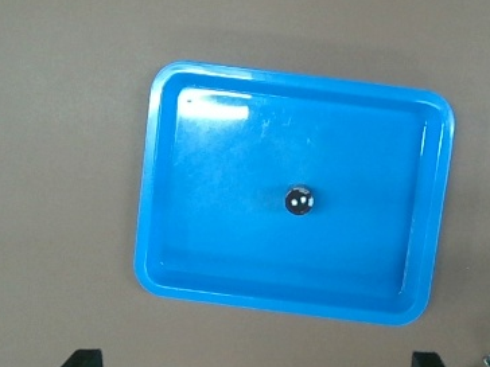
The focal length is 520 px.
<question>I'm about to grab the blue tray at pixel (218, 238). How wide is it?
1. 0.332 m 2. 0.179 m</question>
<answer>1. 0.332 m</answer>
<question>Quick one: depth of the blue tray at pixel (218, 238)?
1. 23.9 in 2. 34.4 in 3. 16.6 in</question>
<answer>1. 23.9 in</answer>
